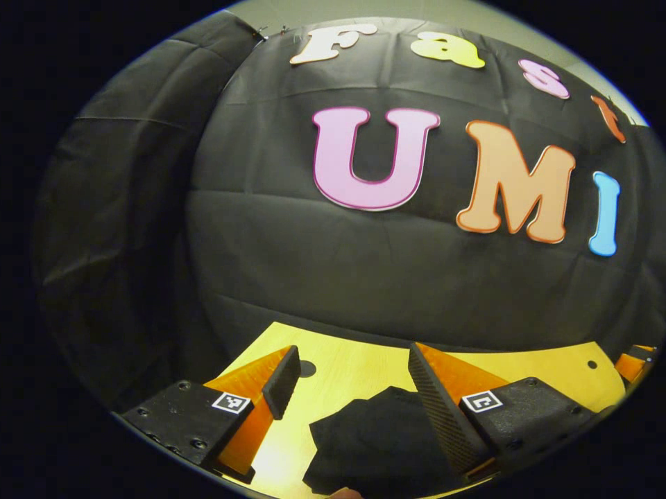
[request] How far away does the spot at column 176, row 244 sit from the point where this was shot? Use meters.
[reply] About 0.589 m
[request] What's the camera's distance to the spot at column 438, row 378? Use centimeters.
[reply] About 8.0 cm
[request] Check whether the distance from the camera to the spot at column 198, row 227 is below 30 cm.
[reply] No
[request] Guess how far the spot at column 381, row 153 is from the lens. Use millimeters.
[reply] About 426 mm
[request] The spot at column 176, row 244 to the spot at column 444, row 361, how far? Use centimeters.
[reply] About 76.3 cm
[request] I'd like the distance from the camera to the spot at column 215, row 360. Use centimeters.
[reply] About 69.1 cm
